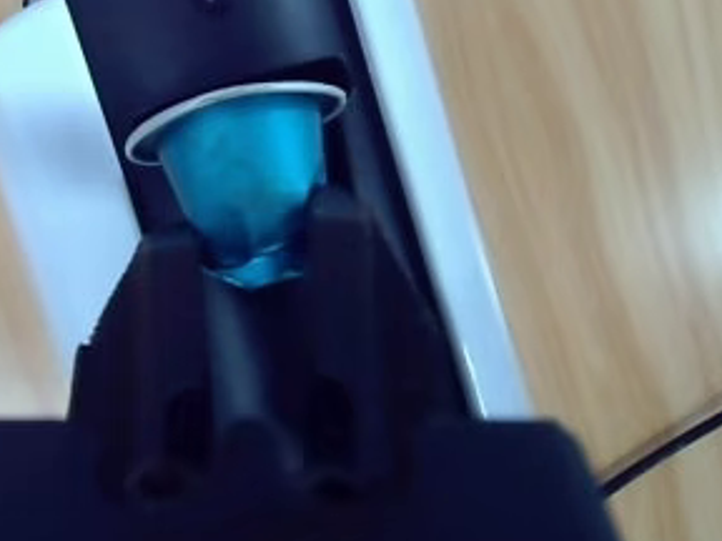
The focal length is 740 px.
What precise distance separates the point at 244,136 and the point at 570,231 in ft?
1.01

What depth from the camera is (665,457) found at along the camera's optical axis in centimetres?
42.3

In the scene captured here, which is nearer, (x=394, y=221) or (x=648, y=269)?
(x=394, y=221)

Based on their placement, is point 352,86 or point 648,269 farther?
point 648,269

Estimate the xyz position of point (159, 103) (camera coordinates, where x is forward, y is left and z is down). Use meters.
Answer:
(0.124, 0.035, -0.029)

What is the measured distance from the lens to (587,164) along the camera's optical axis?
0.40 meters

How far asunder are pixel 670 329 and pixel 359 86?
0.33 metres

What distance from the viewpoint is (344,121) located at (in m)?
0.14

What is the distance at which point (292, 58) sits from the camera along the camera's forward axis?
133 millimetres

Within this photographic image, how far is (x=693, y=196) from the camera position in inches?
16.59

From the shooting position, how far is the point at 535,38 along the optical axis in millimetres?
386

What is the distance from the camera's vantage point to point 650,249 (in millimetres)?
416

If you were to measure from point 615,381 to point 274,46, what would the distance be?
1.096 ft

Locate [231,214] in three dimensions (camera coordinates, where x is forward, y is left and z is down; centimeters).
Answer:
(11.6, 2.0, -0.9)

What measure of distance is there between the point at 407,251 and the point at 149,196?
0.05 metres

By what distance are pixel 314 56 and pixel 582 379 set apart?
0.31 m

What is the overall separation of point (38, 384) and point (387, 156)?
24.6 centimetres

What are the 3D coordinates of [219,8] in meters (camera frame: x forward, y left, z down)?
(0.128, 0.025, -0.046)

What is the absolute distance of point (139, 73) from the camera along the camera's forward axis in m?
0.12

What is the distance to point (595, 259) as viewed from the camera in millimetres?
407
